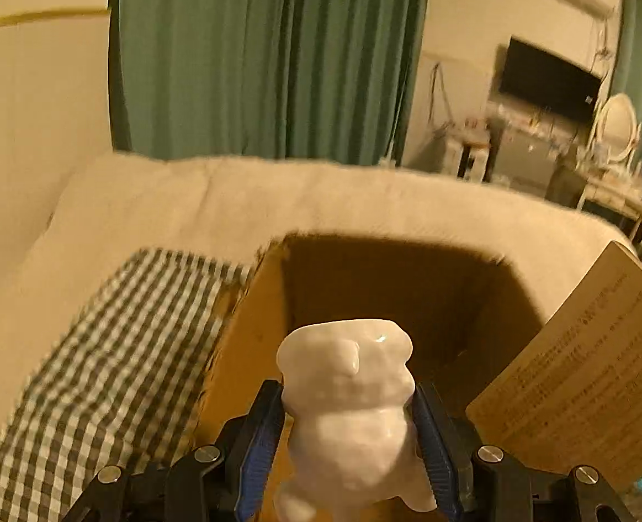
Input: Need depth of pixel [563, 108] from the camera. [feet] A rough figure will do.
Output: About 6 ft.
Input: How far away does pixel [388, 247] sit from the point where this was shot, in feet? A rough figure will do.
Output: About 1 ft.
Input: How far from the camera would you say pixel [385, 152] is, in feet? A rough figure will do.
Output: About 7 ft.
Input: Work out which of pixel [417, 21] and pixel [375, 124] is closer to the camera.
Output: Pixel [417, 21].
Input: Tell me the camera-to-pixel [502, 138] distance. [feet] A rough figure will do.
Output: About 5 ft.
